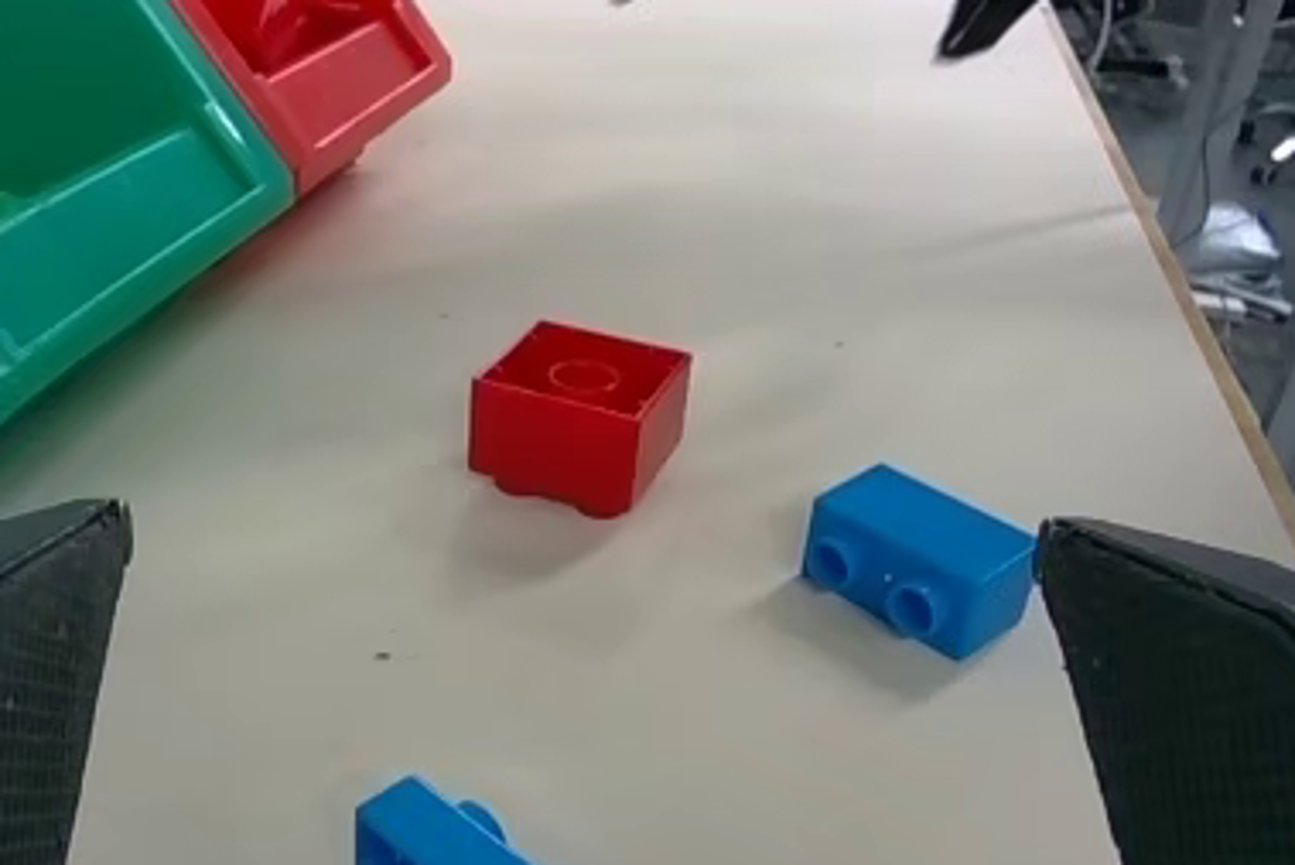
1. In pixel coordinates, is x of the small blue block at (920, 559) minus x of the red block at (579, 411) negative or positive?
Positive
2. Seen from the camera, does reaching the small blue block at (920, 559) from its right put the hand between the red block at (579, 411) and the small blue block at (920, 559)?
No
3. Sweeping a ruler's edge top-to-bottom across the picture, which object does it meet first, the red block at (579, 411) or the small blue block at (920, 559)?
The red block
